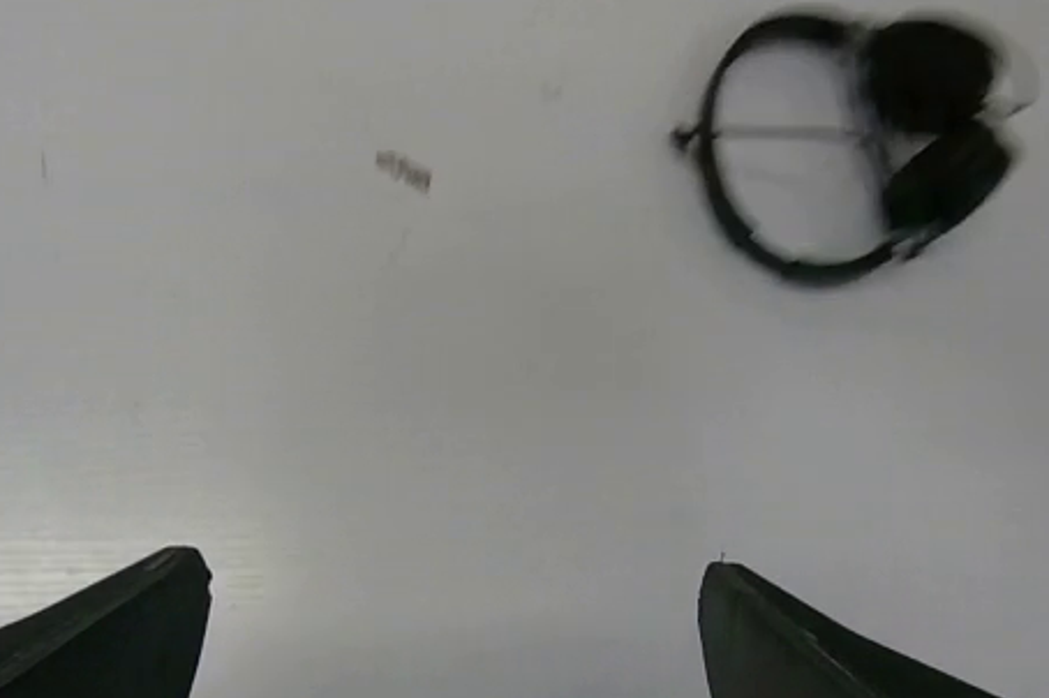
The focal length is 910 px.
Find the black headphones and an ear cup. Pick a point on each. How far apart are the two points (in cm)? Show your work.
Black headphones: pixel (925, 72), depth ≈ 50.8 cm
Ear cup: pixel (960, 169), depth ≈ 48.3 cm
Difference in the image plane ≈ 6.4 cm
Depth difference = 50.8 − 48.3 = 2.5 cm
Distance = √(difference in the image plane² + depth difference²) = √(6.4² + 2.5²) = 6.9 cm
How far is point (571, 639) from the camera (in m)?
0.452
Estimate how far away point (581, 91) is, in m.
0.506
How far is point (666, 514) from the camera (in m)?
0.476
